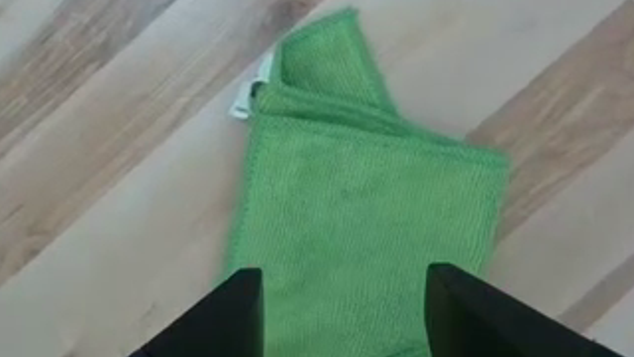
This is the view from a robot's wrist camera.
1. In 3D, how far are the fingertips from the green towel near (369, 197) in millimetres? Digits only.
168
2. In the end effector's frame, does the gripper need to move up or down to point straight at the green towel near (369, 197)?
down
